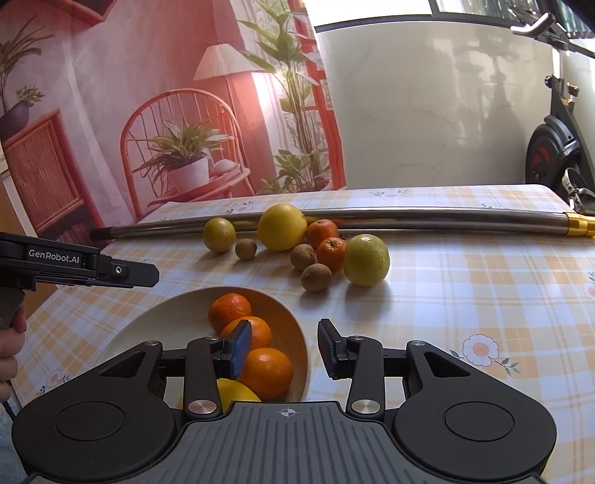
Of the two ends of the x-interval covering the brown kiwi-like fruit seen at (316, 277) and the smaller green citrus seen at (218, 234), which, right or left, is set by the smaller green citrus seen at (218, 234)?
left
If the image's left-right axis were kept as is, which side of the smaller green citrus seen at (218, 234) would the brown kiwi-like fruit seen at (316, 277) be on: right or left?
right
